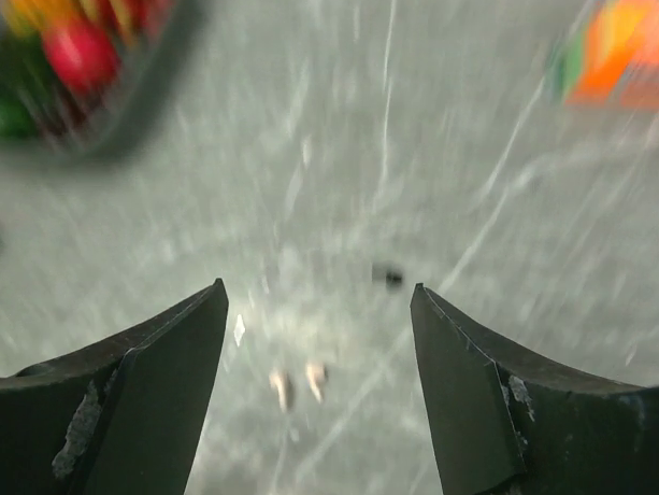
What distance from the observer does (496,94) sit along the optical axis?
0.471 m

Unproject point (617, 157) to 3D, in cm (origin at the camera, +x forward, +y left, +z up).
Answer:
(41.8, -29.0, 9.0)

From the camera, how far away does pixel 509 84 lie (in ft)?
1.553

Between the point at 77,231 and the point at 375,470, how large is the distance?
1.377ft

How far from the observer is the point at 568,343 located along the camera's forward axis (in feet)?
1.186

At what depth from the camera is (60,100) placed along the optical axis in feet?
1.825

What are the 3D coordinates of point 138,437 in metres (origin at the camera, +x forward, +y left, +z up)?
(0.085, 0.038, -0.038)

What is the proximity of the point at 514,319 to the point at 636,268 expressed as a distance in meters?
0.120

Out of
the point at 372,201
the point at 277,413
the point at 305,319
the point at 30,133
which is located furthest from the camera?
the point at 30,133

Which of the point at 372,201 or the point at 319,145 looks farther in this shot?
the point at 319,145

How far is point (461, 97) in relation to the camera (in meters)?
0.478

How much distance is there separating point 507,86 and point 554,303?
0.826 ft

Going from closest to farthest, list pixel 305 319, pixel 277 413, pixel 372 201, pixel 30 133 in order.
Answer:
pixel 277 413
pixel 305 319
pixel 372 201
pixel 30 133

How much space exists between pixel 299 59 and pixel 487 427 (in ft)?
1.791

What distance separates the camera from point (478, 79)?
0.483 meters

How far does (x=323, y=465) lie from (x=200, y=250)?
24.8 cm

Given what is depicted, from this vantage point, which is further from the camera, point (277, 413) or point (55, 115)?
point (55, 115)

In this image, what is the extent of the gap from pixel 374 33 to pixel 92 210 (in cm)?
41.3

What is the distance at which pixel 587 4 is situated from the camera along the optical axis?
1.628 feet

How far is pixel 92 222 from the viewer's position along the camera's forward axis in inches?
19.68

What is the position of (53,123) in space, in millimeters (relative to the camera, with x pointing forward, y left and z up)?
(510, 336, 151)

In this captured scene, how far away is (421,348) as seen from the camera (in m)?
0.134

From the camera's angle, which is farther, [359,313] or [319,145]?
[319,145]
